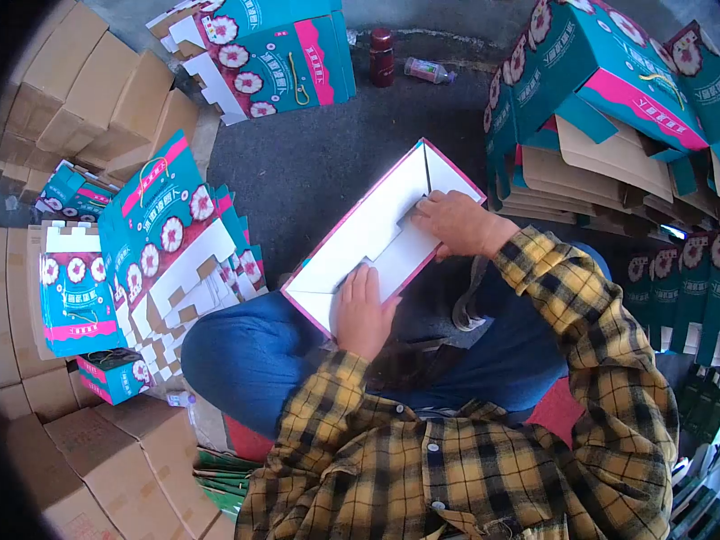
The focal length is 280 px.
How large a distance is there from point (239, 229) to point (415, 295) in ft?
1.78

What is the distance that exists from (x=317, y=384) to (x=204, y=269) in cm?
45.9

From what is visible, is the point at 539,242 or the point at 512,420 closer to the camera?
the point at 539,242

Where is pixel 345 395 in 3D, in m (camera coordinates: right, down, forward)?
(-0.023, 0.167, 0.345)

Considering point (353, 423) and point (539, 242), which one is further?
point (353, 423)

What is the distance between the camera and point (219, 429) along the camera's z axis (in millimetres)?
858

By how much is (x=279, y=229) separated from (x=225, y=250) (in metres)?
0.21

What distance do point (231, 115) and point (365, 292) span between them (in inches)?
33.39

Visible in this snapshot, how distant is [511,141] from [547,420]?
82.6 cm

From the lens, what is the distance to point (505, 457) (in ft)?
0.64

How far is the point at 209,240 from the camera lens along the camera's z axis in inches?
24.00

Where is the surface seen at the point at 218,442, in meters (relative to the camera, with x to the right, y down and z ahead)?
(-0.596, 0.691, 0.857)

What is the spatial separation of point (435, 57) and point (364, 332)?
2.985 feet

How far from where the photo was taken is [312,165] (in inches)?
31.34

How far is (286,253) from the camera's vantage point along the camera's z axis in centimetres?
79.7

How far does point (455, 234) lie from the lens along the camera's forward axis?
0.33 meters

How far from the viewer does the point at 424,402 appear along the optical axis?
1.339ft

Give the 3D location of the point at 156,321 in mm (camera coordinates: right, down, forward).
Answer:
(-603, 148, 641)

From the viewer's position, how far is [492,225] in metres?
0.29

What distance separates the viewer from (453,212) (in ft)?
1.10
